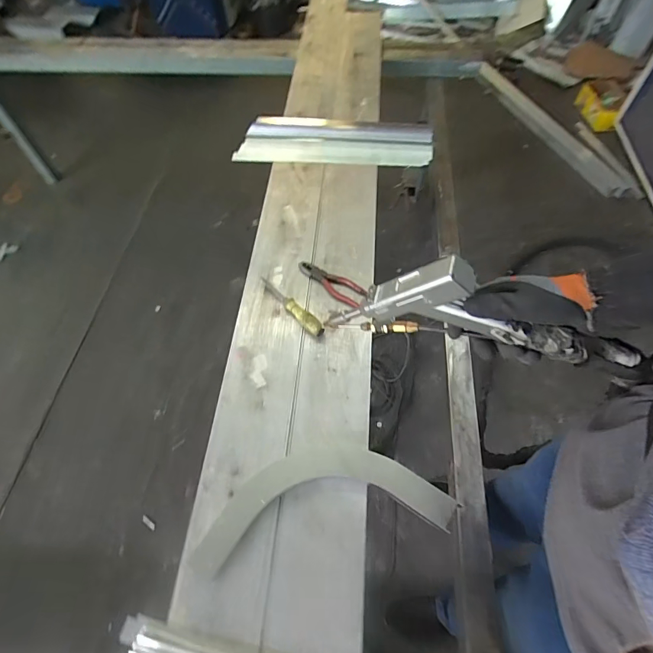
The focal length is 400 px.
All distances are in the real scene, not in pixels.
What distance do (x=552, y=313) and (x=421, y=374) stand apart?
1.051 meters

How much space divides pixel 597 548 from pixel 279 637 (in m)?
0.466

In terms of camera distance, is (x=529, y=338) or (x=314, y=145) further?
(x=314, y=145)

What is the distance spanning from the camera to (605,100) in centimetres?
208.9

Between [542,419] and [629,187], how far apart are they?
1.287 m

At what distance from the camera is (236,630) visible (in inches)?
24.21

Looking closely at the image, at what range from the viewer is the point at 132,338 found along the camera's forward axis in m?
1.586

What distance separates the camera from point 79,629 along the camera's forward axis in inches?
44.11

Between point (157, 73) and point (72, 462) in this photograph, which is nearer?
point (72, 462)

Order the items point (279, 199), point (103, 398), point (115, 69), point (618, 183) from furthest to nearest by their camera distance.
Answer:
point (618, 183), point (115, 69), point (103, 398), point (279, 199)

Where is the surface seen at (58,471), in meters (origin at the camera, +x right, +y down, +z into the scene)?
(-0.885, 0.479, 1.335)

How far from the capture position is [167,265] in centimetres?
176.3

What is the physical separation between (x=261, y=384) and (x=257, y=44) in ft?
4.561

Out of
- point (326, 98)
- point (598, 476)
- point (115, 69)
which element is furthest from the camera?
point (115, 69)

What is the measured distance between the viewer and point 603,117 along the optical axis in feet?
6.794

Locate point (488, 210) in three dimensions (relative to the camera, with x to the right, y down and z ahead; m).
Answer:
(0.735, -0.528, 1.839)

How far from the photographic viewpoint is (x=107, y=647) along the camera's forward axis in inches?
42.97

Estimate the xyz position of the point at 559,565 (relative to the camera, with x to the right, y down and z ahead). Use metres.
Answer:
(0.277, 0.284, 0.481)

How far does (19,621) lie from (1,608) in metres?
0.077

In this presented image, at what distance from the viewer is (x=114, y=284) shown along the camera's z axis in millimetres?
1655

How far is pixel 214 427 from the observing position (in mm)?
761

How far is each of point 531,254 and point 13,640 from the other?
7.193 ft

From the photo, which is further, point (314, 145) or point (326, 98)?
point (326, 98)
